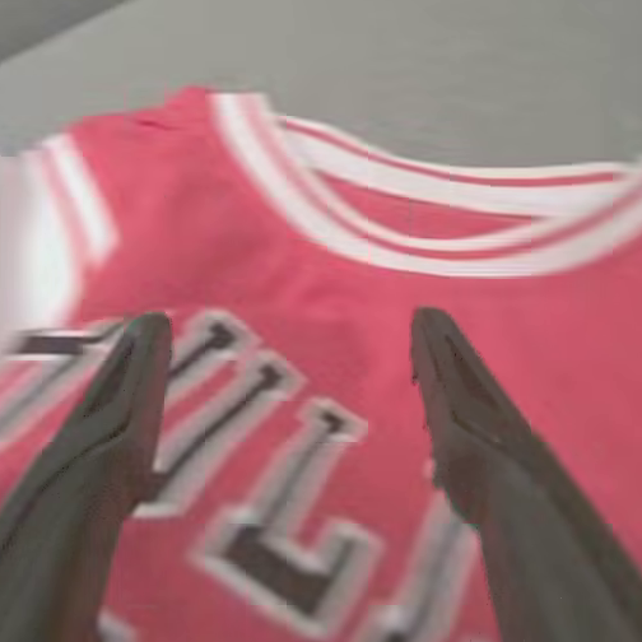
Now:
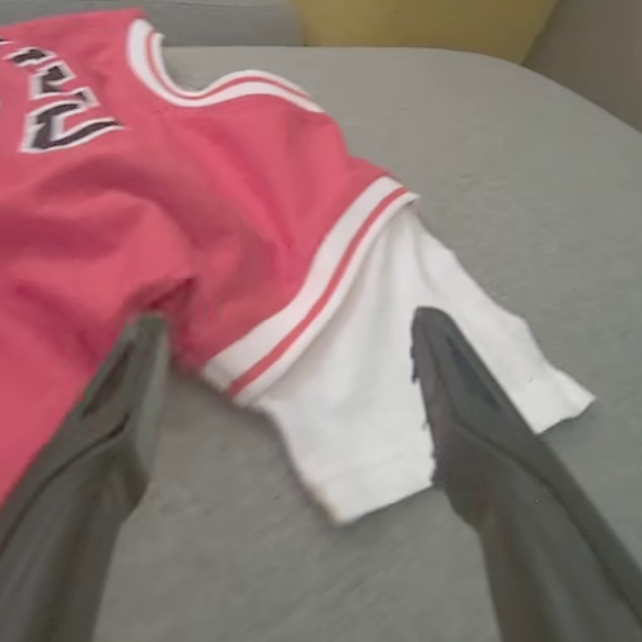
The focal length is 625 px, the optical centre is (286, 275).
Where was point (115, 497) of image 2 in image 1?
on the gripper
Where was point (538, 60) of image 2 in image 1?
out of view
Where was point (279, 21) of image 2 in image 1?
out of view
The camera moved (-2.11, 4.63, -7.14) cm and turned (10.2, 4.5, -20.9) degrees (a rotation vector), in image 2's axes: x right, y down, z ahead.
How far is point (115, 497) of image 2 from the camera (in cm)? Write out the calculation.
Match in image 1: it moves with the camera, so can't triangulate
Estimated depth ≈ 7.9 cm
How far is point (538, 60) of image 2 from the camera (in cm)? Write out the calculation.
Match in image 1: out of view, so can't triangulate
Estimated depth ≈ 85.7 cm
